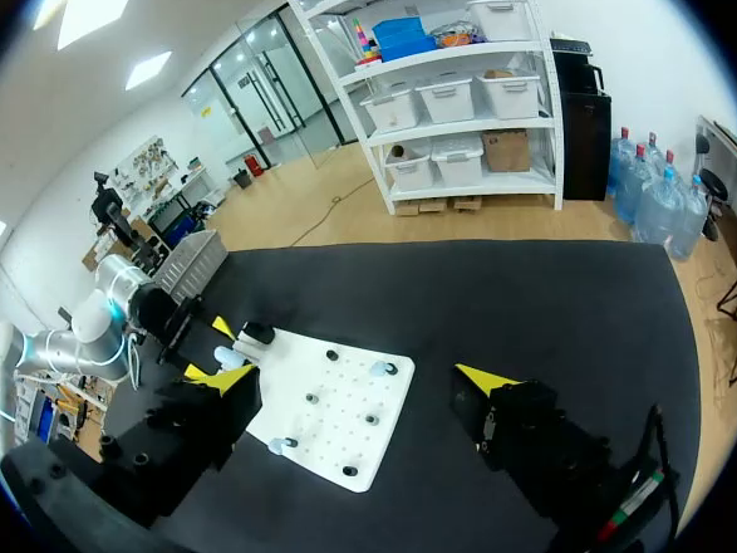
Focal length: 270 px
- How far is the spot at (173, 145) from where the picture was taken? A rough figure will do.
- ~343cm
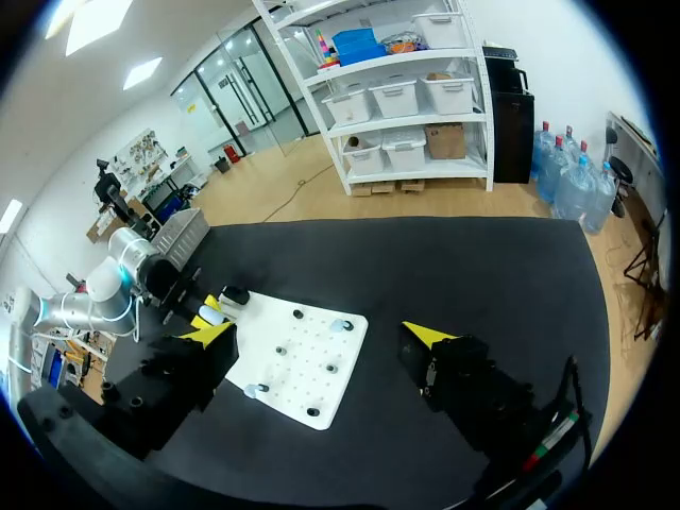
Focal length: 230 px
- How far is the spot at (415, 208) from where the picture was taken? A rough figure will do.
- ~146cm
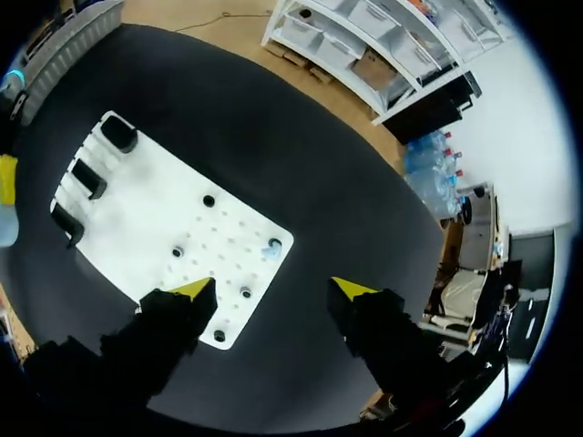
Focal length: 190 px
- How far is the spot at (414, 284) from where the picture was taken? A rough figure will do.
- ~29cm
